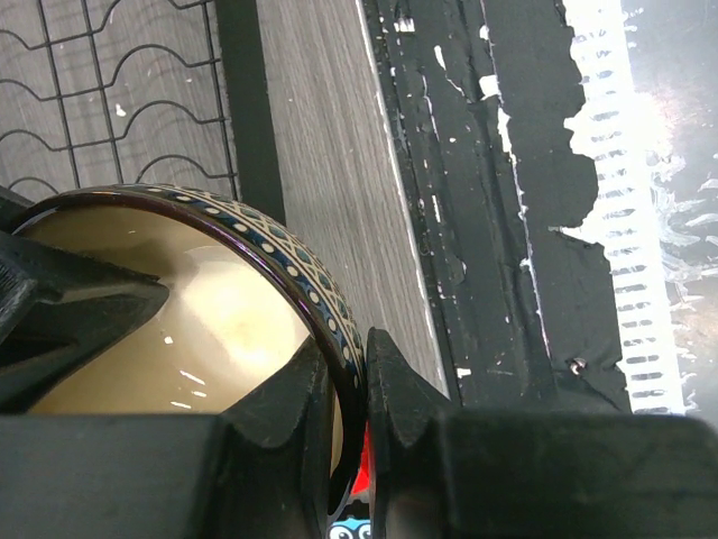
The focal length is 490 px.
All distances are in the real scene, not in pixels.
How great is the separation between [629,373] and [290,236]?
0.253m

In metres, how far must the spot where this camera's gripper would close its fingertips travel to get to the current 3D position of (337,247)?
0.183

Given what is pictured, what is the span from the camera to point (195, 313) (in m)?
0.168

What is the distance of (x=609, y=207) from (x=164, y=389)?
24.9 centimetres

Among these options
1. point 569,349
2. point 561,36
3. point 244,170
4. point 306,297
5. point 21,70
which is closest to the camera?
point 306,297

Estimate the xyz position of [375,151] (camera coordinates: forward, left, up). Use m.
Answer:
(0.310, -0.010, 0.075)

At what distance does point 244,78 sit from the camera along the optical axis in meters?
0.310

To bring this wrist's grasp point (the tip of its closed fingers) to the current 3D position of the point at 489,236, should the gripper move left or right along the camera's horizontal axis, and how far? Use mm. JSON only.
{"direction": "right", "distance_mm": 84}

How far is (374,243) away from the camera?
321 millimetres

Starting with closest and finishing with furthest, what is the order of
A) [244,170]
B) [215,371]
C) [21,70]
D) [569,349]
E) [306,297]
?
[306,297] < [215,371] < [569,349] < [244,170] < [21,70]

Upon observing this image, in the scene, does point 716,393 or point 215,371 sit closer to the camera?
point 215,371

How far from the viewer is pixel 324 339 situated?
0.108m

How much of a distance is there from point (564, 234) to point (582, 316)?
51 mm

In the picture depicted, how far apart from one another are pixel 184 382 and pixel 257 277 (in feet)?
0.166

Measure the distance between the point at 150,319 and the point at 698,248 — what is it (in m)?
0.280

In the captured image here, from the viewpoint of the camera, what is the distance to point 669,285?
274 mm

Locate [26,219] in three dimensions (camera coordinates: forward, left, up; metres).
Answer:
(0.123, 0.085, 0.013)

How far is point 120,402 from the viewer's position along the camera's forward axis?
0.163 m

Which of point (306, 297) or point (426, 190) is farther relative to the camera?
point (426, 190)

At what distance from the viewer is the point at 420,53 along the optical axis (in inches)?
11.45

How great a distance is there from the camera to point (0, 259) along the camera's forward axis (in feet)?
0.291

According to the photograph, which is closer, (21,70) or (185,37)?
(185,37)

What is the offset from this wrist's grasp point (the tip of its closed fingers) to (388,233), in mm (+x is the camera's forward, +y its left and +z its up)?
(168, -23, 43)

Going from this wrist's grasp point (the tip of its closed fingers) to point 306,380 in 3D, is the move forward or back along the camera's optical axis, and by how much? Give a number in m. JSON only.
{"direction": "back", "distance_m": 0.057}

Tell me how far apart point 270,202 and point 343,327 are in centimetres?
22.7

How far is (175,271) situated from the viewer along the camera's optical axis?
0.159 meters

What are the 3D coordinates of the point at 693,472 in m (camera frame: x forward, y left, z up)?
(0.032, -0.022, -0.014)
